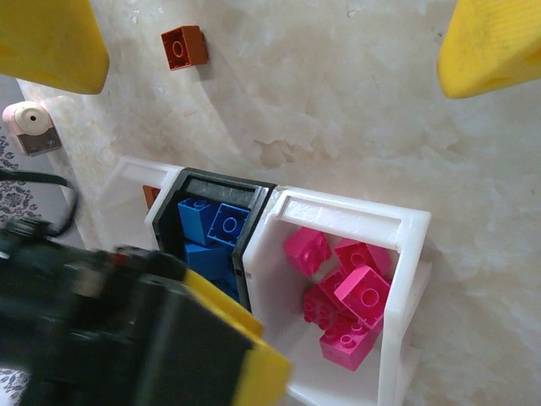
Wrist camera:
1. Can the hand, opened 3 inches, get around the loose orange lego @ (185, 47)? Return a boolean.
true
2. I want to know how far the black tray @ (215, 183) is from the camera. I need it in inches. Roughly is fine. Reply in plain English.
The depth of the black tray @ (215, 183) is 12 inches.
